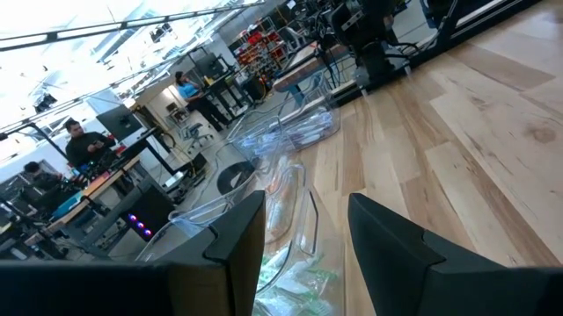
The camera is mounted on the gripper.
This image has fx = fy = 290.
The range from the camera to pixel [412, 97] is 53.9 cm.
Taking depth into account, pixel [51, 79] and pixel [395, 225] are 492.0 cm apart.
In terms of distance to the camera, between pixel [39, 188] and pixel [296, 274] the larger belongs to pixel [39, 188].
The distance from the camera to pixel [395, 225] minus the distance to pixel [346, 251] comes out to -24.5 cm.
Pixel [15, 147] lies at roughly 324.9 cm from the camera.
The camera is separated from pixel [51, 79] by 373.5 cm.
